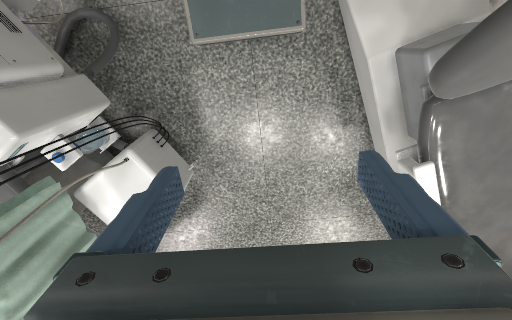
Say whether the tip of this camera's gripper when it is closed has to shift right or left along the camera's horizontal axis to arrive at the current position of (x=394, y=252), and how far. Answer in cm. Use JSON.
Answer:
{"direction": "right", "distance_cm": 2.8}

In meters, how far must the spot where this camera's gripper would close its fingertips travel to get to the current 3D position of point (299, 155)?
1.31

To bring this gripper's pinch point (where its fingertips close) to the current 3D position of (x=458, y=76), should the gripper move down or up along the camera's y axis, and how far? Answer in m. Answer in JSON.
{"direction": "up", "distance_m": 0.184}

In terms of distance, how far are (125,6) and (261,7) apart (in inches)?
25.27

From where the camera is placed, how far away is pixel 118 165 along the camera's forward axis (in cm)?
99.0

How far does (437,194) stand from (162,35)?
1251 mm

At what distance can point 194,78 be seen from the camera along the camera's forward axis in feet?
4.29

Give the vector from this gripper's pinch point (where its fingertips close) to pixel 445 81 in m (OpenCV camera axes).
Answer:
(0.414, -0.182, 0.445)

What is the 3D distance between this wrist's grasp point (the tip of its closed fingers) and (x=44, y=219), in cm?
87.6

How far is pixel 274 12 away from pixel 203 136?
688mm

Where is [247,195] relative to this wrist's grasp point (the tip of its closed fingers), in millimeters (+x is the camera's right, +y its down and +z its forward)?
(-55, 193, 1387)

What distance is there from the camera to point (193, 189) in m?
1.54

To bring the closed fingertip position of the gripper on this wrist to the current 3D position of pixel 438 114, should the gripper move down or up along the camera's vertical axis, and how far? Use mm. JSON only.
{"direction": "up", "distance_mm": 144}

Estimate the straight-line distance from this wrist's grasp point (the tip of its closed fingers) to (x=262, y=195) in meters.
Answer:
1.40

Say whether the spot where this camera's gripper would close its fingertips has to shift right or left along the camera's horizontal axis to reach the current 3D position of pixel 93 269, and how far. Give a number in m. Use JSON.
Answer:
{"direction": "left", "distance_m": 0.051}

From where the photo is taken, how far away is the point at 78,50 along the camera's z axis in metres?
1.26

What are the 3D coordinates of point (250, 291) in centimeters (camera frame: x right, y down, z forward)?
(-0.1, 3.0, 6.3)

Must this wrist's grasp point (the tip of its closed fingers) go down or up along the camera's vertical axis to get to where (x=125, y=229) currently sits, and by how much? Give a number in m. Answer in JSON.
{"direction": "down", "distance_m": 0.020}

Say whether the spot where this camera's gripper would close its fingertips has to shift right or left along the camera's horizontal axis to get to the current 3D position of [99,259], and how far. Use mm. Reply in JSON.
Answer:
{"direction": "left", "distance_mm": 51}

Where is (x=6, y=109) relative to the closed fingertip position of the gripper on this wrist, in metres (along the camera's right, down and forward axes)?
(-0.627, -0.134, 0.518)
